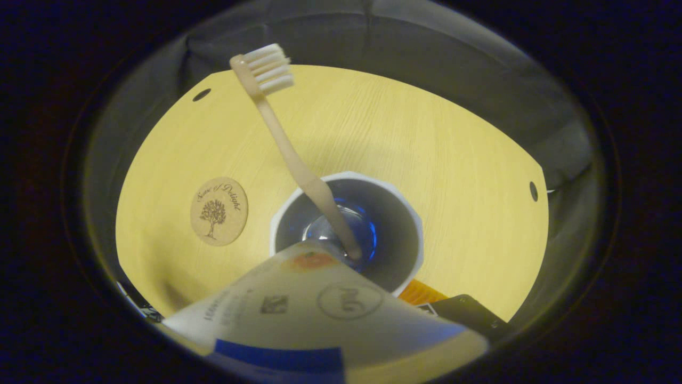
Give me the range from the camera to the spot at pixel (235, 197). Approx. 6.8 inches
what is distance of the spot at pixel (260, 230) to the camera Approx. 6.5 inches
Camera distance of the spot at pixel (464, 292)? Approx. 6.0 inches
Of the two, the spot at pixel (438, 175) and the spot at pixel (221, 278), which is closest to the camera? The spot at pixel (221, 278)
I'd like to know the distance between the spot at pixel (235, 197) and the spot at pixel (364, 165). Approx. 6.2 inches
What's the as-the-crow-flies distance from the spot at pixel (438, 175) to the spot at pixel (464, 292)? Approx. 7.5 inches
